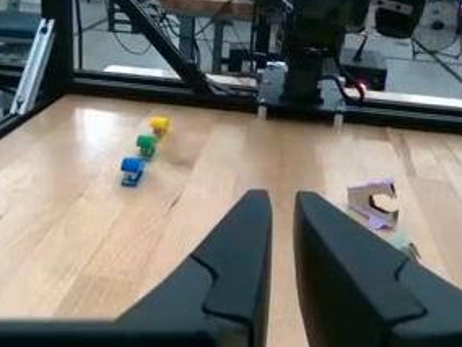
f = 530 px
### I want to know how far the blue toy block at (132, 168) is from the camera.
Roughly 20.5 in.

